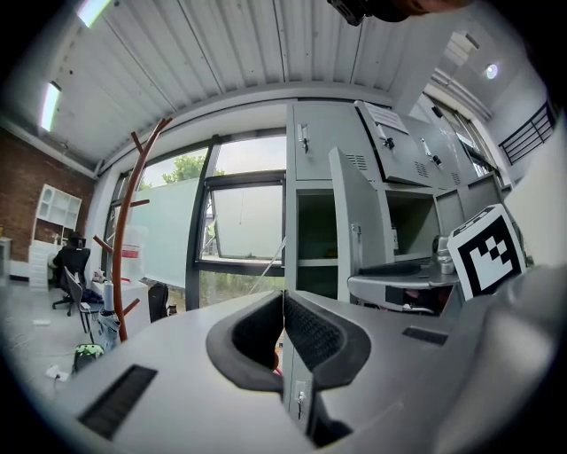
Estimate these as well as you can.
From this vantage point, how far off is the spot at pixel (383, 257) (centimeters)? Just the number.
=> 31.0
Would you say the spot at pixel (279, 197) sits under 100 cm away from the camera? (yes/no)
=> no
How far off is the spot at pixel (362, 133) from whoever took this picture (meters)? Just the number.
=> 0.425
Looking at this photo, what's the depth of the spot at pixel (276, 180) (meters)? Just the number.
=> 1.265
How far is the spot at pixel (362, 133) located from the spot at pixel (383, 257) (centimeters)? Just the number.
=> 46.8
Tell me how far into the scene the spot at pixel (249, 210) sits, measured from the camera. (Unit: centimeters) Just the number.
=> 134.0
